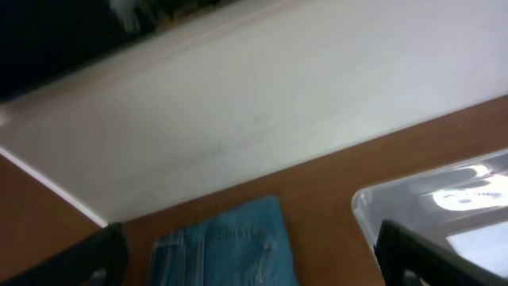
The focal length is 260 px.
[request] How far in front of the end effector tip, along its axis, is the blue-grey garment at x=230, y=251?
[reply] About 289 mm.
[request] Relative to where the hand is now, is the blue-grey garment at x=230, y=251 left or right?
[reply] Left.
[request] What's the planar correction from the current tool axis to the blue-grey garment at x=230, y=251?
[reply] Left by 50 mm, down by 341 mm.
